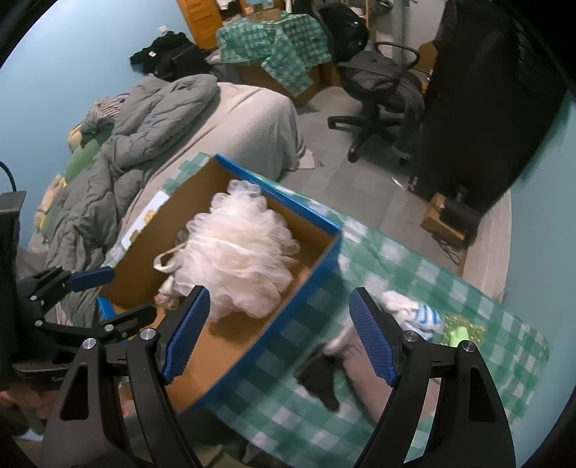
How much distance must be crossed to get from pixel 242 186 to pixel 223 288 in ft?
0.442

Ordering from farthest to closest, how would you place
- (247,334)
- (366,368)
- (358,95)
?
1. (358,95)
2. (247,334)
3. (366,368)

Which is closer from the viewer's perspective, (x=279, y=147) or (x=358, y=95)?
(x=358, y=95)

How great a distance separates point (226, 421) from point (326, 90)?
2.172 metres

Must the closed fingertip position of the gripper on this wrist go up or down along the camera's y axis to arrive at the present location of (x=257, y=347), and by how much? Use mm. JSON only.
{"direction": "down", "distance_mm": 99}

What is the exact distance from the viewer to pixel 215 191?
361 mm

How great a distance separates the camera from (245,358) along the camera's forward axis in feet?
0.709

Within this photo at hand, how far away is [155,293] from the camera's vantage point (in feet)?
1.189

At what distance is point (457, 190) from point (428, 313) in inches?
37.56

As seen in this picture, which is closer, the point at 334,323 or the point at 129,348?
the point at 129,348

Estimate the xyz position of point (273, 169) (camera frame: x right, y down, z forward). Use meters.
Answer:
(-0.027, -0.354, 1.206)

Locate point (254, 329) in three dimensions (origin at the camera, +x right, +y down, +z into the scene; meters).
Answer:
(-0.035, 0.142, 0.307)

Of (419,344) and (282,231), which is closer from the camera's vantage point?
(419,344)

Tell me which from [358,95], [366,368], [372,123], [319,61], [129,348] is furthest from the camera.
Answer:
[319,61]

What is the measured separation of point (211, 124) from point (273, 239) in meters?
0.927

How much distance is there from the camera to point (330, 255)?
24.2cm

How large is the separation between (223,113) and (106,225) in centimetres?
76.4

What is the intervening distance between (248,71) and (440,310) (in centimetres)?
191.4

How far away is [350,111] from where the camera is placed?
1.471m

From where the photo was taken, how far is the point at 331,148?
134.4 cm

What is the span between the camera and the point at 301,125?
1.493 meters

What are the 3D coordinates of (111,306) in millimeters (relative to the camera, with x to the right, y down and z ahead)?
(-272, 119, 273)

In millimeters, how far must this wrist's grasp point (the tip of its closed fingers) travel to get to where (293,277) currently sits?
200

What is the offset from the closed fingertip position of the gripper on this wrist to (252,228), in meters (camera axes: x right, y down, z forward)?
(-0.031, -0.042, 0.125)

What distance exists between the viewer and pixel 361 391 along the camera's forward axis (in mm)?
198

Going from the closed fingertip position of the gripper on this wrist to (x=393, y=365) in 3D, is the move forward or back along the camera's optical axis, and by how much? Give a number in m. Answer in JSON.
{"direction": "back", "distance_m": 0.070}

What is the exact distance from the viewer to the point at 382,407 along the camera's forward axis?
18.2 cm
